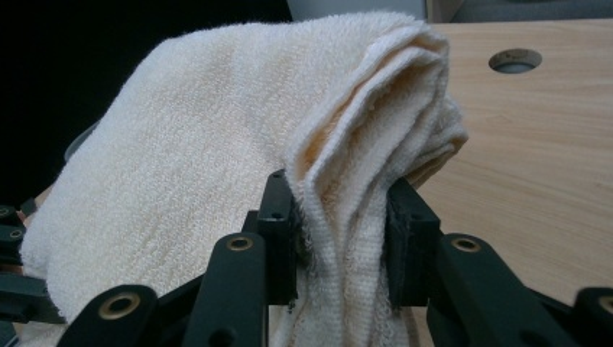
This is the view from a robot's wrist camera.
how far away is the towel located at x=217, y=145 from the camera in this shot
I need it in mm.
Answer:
105 mm
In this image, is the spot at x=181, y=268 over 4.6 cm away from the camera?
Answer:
yes
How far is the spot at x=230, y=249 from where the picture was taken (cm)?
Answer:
6.6 cm
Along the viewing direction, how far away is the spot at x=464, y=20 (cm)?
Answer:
147.3 cm
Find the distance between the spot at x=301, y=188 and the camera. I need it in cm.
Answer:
7.9 cm
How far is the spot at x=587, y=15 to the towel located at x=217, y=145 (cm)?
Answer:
167.2 cm
